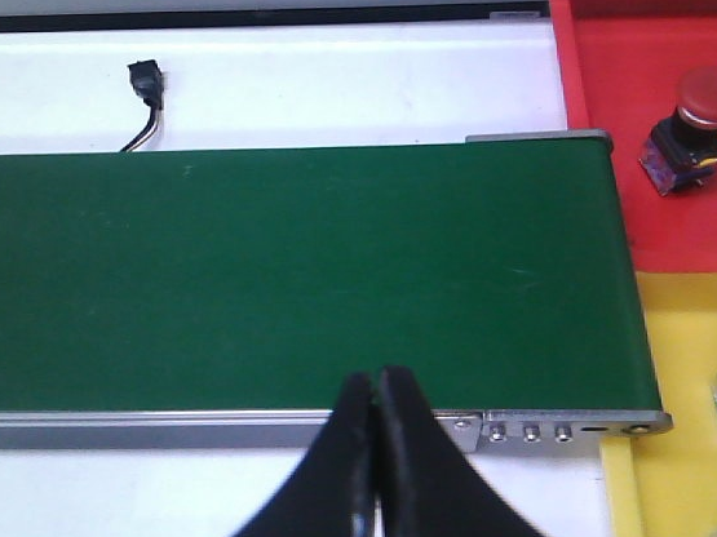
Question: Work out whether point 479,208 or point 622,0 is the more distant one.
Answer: Point 622,0.

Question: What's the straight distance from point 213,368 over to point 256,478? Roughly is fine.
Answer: ~8cm.

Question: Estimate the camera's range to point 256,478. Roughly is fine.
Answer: ~34cm.

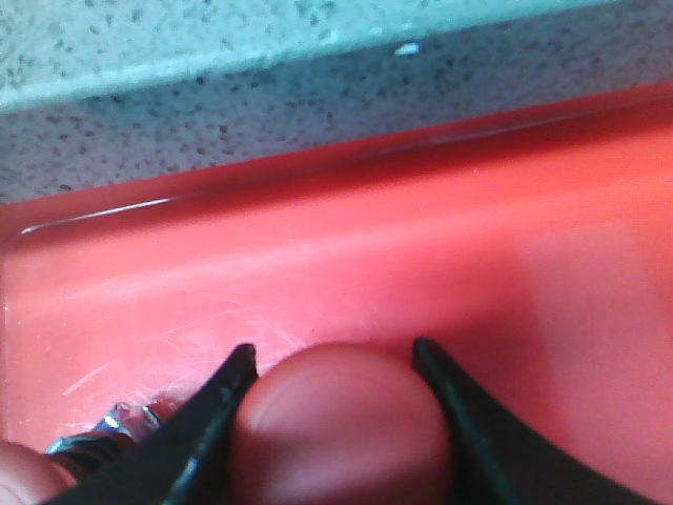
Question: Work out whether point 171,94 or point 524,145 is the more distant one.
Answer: Point 524,145.

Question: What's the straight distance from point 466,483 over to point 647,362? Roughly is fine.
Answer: ~12cm.

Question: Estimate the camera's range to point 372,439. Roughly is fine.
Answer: ~8cm.

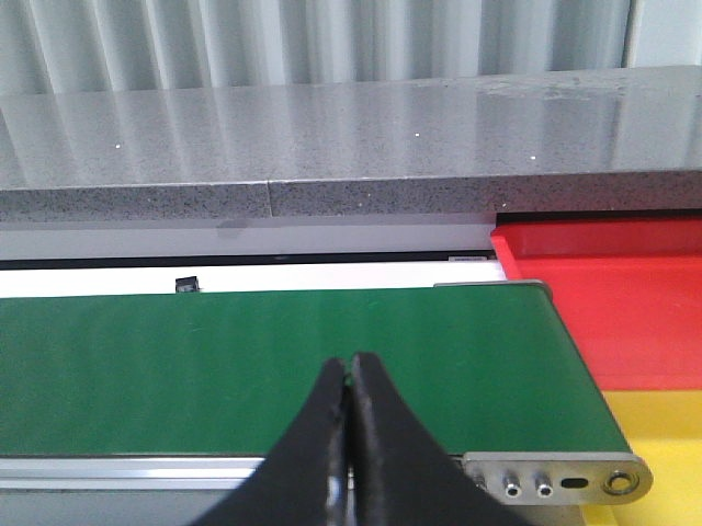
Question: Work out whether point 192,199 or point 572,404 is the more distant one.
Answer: Point 192,199.

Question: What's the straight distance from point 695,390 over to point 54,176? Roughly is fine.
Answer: ~60cm.

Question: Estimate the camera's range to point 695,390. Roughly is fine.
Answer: ~32cm.

